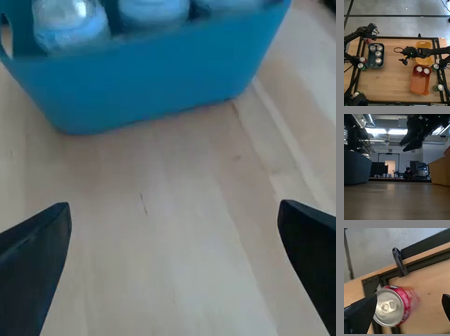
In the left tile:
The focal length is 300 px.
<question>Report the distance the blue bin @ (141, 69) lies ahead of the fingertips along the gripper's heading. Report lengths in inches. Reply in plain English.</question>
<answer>The approach depth from the fingertips to the blue bin @ (141, 69) is about 7.1 inches.</answer>
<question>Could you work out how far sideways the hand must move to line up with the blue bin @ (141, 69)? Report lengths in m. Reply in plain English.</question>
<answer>Taken left-right from the claw, the blue bin @ (141, 69) is located 0.017 meters to the left.</answer>
